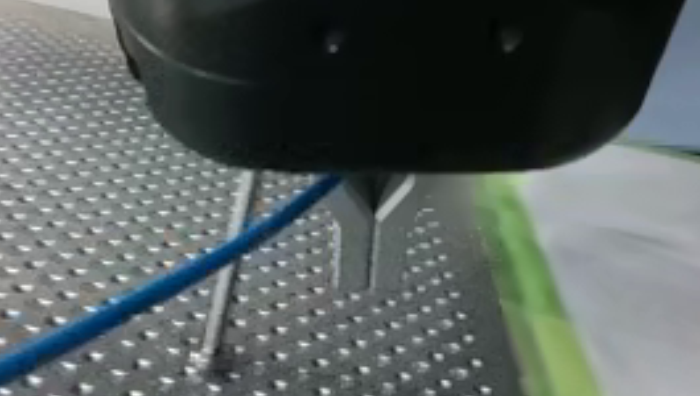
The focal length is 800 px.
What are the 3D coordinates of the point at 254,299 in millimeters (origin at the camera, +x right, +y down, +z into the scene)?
(-48, 51, 400)

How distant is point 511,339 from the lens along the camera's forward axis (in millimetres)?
429

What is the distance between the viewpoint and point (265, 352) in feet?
1.19

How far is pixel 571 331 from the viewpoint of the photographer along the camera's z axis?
0.45 m

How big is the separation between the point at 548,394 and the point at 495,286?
9.2cm

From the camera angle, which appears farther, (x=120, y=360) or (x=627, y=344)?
(x=627, y=344)

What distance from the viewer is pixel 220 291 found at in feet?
1.08

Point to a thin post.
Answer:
[228, 273]

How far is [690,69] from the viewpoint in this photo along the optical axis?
3.102ft

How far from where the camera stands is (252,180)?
0.31 meters

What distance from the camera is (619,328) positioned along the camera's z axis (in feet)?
1.56

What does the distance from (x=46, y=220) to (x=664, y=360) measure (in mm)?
348

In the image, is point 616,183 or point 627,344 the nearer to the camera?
point 627,344

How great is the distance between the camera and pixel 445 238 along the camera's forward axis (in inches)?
20.18

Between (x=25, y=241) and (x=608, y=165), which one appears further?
(x=608, y=165)

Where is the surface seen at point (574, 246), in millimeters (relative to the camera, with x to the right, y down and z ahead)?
(154, 34, 561)

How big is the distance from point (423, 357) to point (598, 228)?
0.863 feet

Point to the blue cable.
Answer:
(70, 336)

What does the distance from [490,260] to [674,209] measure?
27.2 centimetres
